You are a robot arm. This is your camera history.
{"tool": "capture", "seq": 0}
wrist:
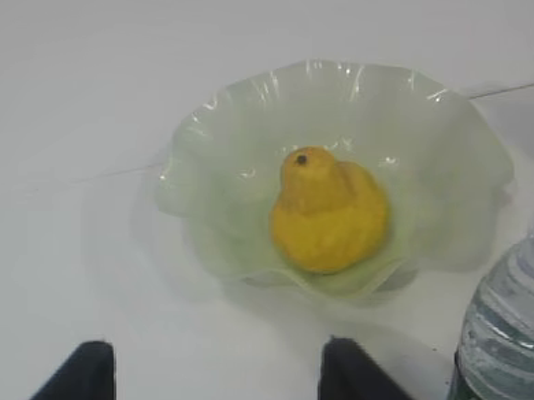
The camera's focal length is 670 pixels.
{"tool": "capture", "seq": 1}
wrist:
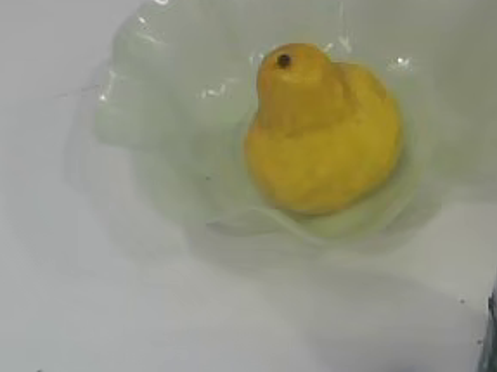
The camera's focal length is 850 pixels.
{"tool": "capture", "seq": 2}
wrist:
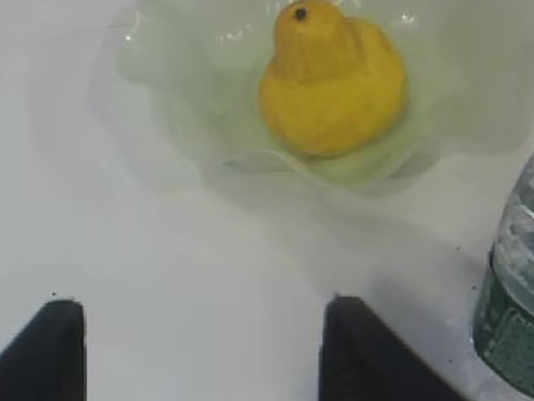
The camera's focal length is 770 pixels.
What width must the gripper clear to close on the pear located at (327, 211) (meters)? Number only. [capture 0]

0.07

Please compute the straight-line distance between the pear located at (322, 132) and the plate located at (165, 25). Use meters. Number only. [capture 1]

0.13

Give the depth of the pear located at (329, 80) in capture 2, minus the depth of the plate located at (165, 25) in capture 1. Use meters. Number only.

-0.09

